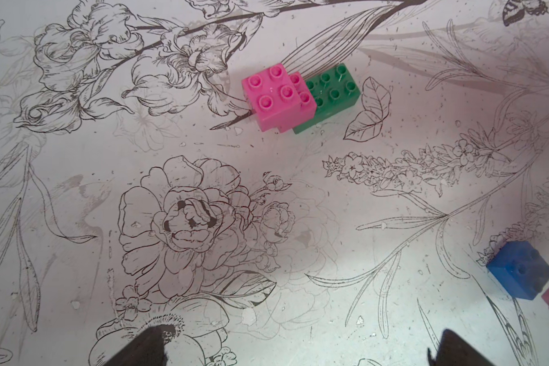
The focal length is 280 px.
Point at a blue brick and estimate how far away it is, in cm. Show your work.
Position in the image: (520, 271)
Endpoints: (503, 287), (538, 252)
Size in the image = √((538 − 503)² + (287 − 252)²) = 49 px
True size ≈ 3.8 cm
Depth = focal length × true size / size in the image = 280 × 3.8 / 49 = 21.7 cm
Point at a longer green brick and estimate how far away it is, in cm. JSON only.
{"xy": [335, 91], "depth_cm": 23.3}
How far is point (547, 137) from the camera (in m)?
0.267
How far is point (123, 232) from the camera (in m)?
0.217
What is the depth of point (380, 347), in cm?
21.6
